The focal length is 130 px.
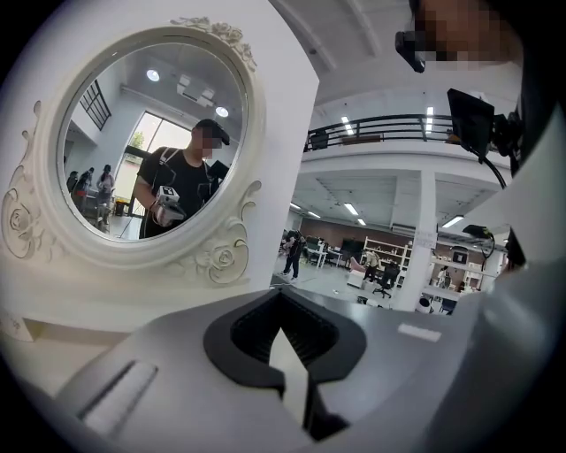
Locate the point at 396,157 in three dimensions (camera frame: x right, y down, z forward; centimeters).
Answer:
(184.2, -106.6, 158.4)

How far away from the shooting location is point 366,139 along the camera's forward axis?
2.13m

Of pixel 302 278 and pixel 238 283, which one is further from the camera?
pixel 302 278

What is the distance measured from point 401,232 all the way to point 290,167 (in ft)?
19.04

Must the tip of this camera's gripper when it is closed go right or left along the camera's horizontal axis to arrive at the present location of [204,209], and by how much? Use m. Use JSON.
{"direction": "left", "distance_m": 0.183}

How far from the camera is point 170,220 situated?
0.24 metres

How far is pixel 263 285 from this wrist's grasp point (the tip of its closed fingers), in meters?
0.45

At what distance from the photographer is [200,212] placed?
281 millimetres

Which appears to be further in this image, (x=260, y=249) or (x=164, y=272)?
(x=260, y=249)

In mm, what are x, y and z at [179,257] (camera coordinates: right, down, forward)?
(-219, 72, 249)

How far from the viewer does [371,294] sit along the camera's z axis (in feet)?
11.44

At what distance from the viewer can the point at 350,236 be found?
4912mm

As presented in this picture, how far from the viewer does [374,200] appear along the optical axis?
3.49 metres

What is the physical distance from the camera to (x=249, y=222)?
0.37 metres

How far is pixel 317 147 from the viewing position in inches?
114.66

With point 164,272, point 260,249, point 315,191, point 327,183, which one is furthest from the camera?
point 315,191

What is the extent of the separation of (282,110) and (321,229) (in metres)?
4.74

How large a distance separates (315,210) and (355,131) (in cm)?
272.8

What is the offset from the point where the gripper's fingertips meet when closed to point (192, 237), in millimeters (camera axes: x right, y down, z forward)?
(-199, -25, 150)

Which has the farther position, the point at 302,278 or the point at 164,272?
the point at 302,278

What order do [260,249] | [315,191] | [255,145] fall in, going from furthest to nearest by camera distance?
[315,191], [260,249], [255,145]

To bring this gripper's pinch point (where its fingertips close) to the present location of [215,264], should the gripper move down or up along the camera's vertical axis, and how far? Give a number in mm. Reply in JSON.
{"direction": "down", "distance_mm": 49}

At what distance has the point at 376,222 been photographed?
457.7 cm

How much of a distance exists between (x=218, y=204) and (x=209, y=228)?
0.06 m

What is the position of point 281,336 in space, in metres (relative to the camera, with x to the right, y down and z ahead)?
(0.005, 0.318, 0.313)

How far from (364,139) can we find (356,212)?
2.65m

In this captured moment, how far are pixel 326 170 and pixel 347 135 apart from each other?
0.98 metres
